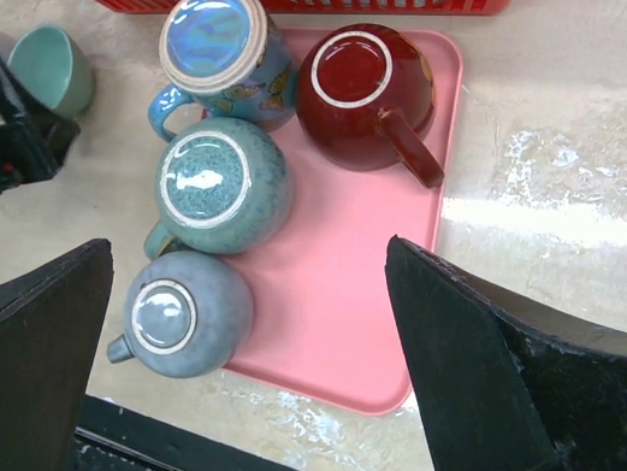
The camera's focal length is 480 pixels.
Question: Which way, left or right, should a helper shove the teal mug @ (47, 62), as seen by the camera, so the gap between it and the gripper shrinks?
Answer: right

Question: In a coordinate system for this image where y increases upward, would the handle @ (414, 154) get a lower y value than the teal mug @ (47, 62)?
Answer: yes

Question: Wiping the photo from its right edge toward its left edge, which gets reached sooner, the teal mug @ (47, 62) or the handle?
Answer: the handle

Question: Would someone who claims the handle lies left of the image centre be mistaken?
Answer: yes

